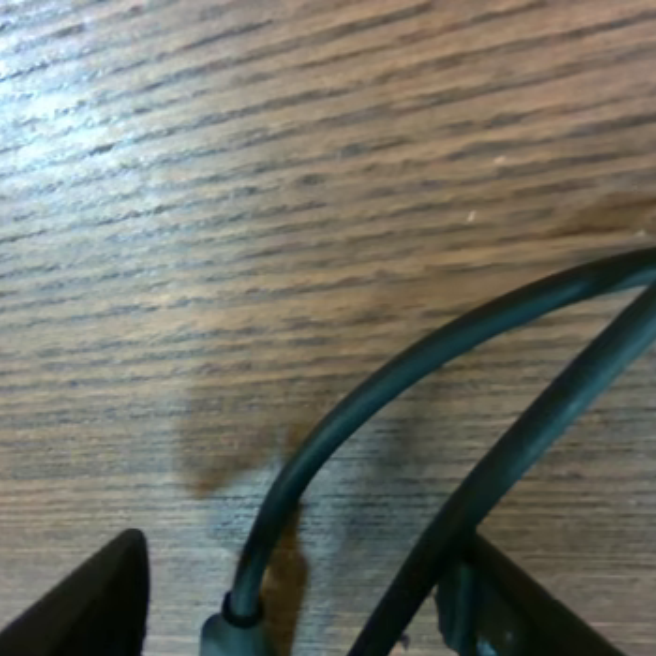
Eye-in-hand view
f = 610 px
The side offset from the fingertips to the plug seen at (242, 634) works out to 11 mm to the left.
